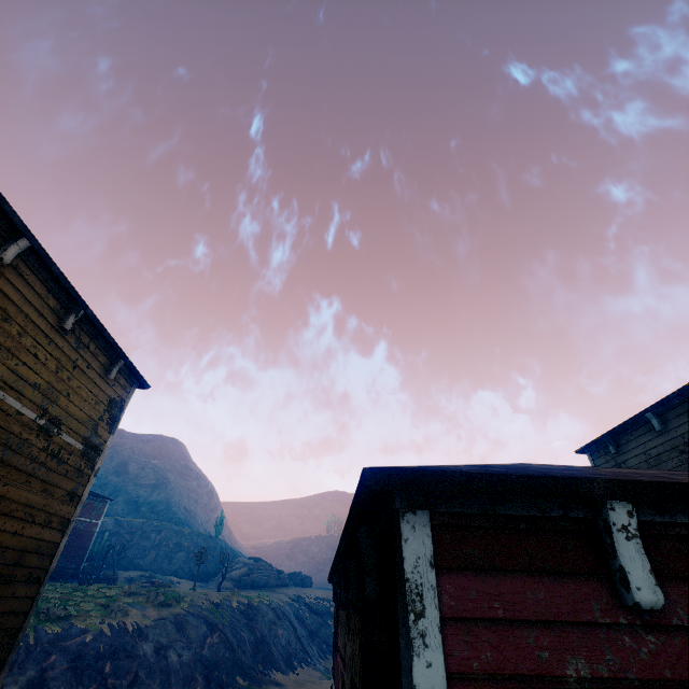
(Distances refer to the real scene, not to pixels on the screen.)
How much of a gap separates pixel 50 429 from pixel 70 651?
19.2m

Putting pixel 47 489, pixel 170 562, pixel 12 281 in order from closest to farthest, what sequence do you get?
pixel 12 281 < pixel 47 489 < pixel 170 562

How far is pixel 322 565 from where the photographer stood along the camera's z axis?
71.5 meters

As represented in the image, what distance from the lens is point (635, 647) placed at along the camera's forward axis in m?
1.74

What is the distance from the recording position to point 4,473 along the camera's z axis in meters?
5.59

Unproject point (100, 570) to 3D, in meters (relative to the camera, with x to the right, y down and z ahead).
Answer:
(-22.83, 21.11, 32.25)

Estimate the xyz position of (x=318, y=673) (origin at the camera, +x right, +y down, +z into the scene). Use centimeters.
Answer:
(-201, 2502, 2620)

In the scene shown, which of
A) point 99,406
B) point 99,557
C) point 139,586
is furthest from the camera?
point 99,557

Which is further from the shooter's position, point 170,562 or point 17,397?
point 170,562

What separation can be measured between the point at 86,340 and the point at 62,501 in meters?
3.23

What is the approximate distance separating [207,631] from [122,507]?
43.4 metres

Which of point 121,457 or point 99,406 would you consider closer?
point 99,406

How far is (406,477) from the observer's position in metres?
1.93

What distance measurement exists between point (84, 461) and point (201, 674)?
2206 cm

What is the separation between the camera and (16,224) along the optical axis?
529cm

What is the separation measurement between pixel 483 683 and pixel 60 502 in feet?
27.1

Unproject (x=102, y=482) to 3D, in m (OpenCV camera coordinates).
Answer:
(-42.18, 24.14, 60.12)

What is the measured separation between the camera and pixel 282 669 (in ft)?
80.9

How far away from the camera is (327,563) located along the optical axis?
2810 inches

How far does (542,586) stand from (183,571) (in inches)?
2233

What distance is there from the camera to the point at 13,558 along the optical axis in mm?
5828

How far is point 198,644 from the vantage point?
22.1 m

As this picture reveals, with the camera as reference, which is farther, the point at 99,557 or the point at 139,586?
the point at 99,557
